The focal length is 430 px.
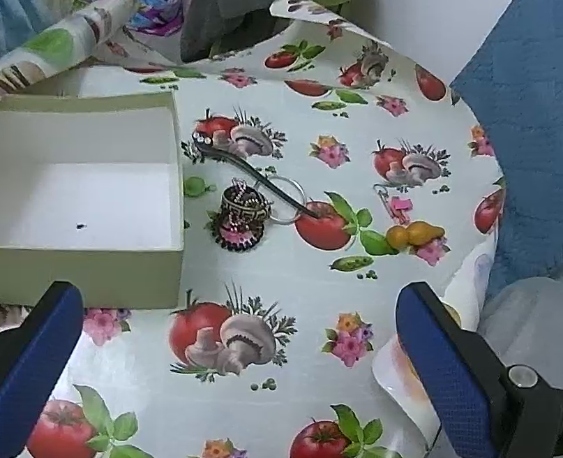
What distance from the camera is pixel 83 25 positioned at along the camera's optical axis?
1.711 ft

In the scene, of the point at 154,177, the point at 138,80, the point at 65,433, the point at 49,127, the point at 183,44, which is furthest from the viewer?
the point at 183,44

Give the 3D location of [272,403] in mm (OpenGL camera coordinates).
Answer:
(-5, -162, -377)

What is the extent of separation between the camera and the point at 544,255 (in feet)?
1.544

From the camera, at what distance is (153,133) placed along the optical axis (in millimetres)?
417

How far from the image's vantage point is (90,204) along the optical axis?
415 mm

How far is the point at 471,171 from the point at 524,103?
0.124 metres

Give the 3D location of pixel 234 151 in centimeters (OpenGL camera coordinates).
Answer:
(-5.6, 9.1, -50.1)

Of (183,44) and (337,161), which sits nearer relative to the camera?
(337,161)

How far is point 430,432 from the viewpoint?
327 millimetres

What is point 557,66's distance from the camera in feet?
1.459

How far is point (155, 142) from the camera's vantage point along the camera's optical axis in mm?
427

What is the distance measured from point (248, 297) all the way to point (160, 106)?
20.2 centimetres

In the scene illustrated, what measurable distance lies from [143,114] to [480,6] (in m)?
0.641

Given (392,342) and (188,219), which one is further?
(188,219)

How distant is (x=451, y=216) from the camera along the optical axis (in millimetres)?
527

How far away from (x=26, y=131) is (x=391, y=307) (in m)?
0.426

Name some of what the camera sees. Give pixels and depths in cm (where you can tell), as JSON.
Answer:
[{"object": "open pale green box", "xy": [49, 197], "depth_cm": 40.6}, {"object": "fruit-print tablecloth", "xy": [244, 379], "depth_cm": 37.5}, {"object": "metal ring", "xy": [303, 193]}, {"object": "small pink clip", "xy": [401, 202], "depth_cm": 52.2}, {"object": "dark hair clip", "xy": [244, 163], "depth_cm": 48.2}]
